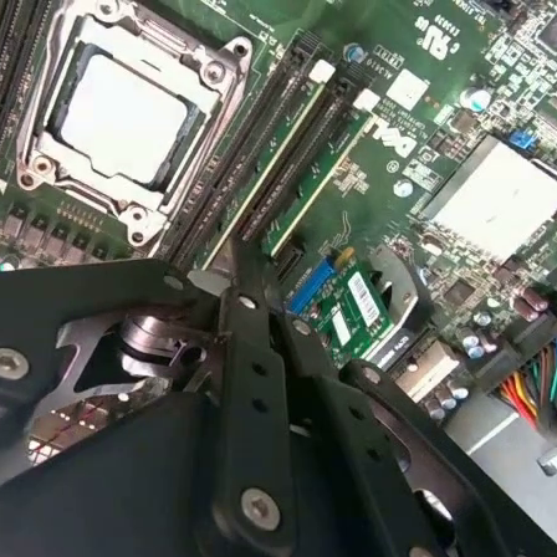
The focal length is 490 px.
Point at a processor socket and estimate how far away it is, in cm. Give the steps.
Pixel: (133, 105)
Edges: (33, 92), (211, 148)
Apparent size = sqrt((211 - 33)^2 + (148 - 92)^2) = 187 px
Real size ≈ 7.6 cm
Depth = focal length * real size / apparent size = 490 * 7.6 / 187 = 19.9 cm
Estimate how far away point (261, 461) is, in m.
0.073
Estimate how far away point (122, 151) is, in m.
0.208
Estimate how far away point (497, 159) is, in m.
0.203
